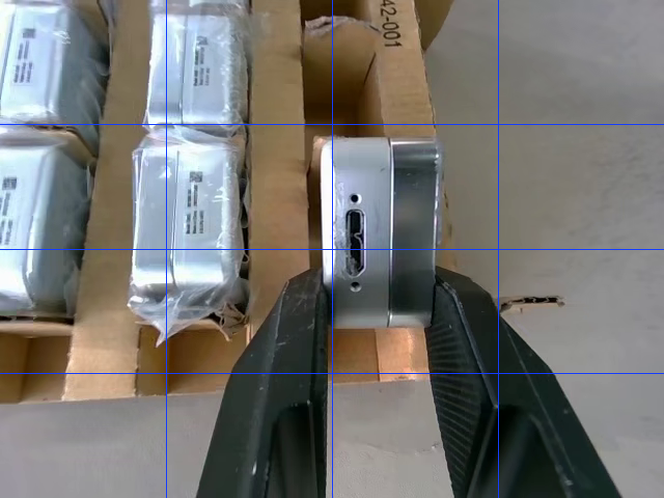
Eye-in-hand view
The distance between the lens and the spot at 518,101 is 19 cm.
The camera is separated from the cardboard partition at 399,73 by 14 cm.
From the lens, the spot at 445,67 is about 19 cm away.
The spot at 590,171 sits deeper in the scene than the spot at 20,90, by 7 cm.
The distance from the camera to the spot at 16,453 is 12 cm.
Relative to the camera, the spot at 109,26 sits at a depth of 13 cm.
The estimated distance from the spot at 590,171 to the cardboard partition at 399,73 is 11 cm.
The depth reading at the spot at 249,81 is 13 cm.
